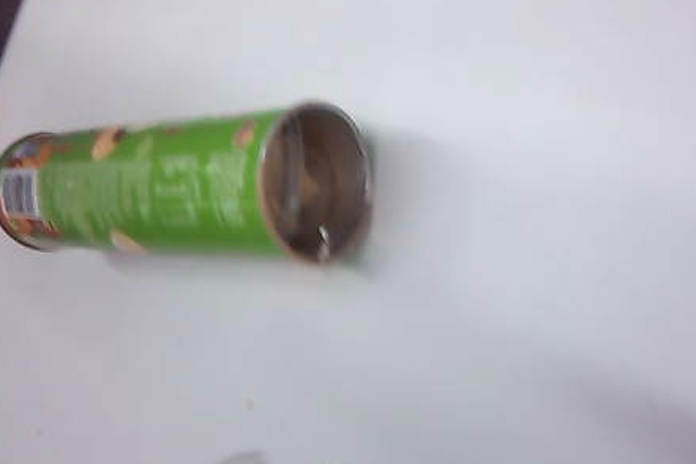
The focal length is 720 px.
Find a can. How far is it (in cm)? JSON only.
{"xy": [275, 180], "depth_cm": 28.6}
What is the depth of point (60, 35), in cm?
53.6
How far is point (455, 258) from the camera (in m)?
0.306
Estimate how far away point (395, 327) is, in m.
0.315
